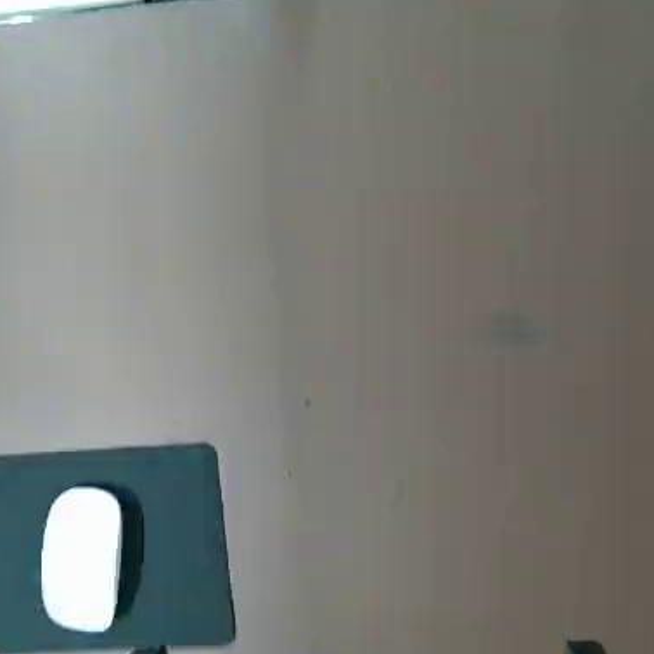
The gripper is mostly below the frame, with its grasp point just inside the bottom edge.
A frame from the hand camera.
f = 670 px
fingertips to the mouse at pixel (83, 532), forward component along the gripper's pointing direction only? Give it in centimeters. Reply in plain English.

Something like 34.7 centimetres.

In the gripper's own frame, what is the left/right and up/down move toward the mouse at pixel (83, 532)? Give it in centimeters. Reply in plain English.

Shift 24.3 centimetres to the left and 7.7 centimetres down.

